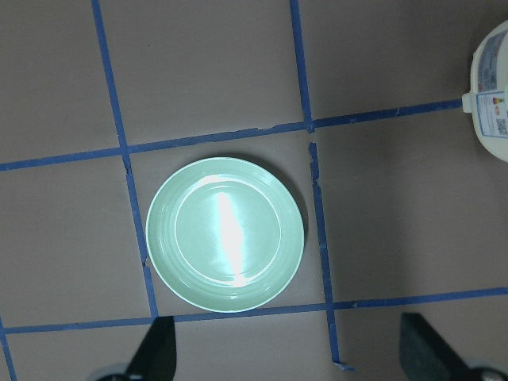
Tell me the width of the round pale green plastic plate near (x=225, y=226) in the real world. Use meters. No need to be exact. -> About 0.20 m.
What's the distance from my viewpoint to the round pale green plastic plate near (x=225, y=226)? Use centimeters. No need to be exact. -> About 48 cm.
